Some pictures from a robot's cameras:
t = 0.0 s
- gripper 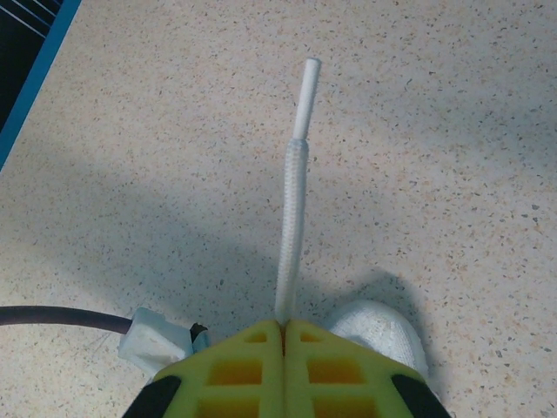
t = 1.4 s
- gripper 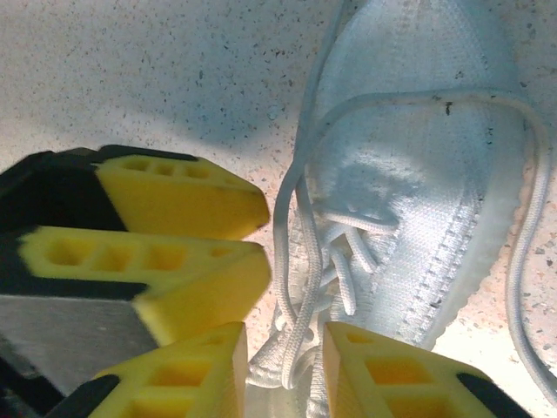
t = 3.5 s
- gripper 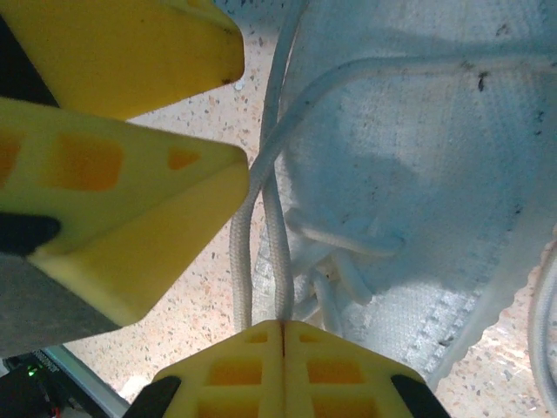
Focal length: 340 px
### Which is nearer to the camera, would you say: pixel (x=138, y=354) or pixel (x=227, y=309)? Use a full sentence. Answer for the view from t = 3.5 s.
Of pixel (x=138, y=354) and pixel (x=227, y=309), the one in front from the camera's view is pixel (x=227, y=309).

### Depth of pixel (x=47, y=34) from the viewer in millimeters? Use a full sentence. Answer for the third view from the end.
Pixel (x=47, y=34) is at a depth of 518 mm.

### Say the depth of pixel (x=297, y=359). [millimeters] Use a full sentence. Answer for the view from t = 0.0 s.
Pixel (x=297, y=359) appears at a camera distance of 69 mm.

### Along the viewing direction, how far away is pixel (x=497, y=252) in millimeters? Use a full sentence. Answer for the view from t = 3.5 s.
The scene depth at pixel (x=497, y=252) is 94 mm.

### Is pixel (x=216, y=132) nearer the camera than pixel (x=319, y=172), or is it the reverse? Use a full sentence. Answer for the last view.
The nearer to the camera, of pixel (x=216, y=132) and pixel (x=319, y=172), is pixel (x=319, y=172).

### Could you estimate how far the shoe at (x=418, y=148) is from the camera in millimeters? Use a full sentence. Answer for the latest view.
The estimated depth of the shoe at (x=418, y=148) from the camera is 99 mm.

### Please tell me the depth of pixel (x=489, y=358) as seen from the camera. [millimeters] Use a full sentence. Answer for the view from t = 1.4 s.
The camera is separated from pixel (x=489, y=358) by 158 mm.

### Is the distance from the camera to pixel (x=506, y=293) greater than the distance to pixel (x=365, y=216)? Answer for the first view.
No

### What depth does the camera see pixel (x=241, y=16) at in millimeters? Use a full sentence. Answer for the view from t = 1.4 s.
The distance from the camera to pixel (x=241, y=16) is 201 mm.

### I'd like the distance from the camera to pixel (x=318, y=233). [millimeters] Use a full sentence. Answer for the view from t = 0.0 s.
The depth of pixel (x=318, y=233) is 292 mm.

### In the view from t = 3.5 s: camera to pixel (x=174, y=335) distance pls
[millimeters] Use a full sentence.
The distance from the camera to pixel (x=174, y=335) is 235 mm.

